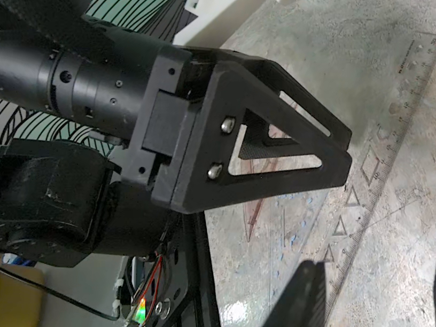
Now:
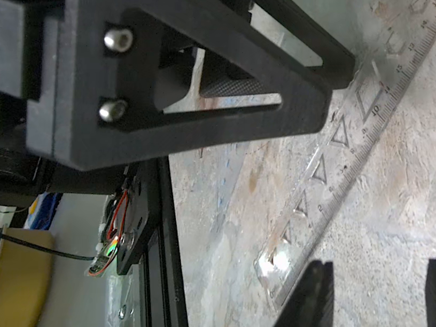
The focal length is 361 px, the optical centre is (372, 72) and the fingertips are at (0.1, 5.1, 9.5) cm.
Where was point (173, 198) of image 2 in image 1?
[213, 274]
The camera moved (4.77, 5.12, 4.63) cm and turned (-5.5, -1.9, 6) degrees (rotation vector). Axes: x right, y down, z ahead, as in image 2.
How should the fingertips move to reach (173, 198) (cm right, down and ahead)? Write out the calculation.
Same point in image 1: (213, 274)
Lens distortion: small
With the camera's turn undone = (213, 274) rotated by (5.5, 1.9, -6) degrees = (253, 242)
Disparity in x = 253 - 173 = 80 px
Pixels from centre = 253 - 372 = -119 px
Depth = (focal length · move right - pixels from centre · move ahead) / disparity = (361 · 4.77 - (-119) · 4.63) / 80 = (1721.97 - (-550.97)) / 80 = 2272.94 / 80 = 28.4 cm
Right of the camera ≈ -15.7 cm
Down from the camera ≈ 9.3 cm
Offset = (right, down, depth) - fingertips = (-15.7, 9.3, 28.4) - (0.1, 5.1, 9.5) = (-15.8, 4.2, 18.9) cm
Would the fingertips close on that exact spot? no
